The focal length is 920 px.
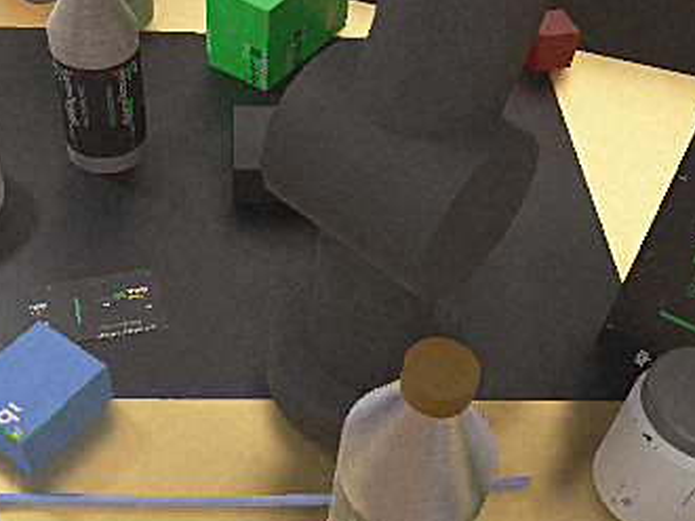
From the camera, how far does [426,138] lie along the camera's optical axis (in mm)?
414

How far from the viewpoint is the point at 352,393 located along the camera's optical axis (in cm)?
54.0

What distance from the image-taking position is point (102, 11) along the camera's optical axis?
61.3cm

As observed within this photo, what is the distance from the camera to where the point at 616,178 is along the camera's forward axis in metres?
0.75

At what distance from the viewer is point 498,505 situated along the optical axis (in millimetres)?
539

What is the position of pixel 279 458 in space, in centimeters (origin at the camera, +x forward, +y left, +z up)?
(54.6, 4.1, -11.8)

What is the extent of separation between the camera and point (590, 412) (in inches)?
23.22

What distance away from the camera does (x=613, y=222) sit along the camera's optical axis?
0.71 meters

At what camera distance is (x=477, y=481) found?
38.7 cm

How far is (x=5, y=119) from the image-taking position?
28.78 inches
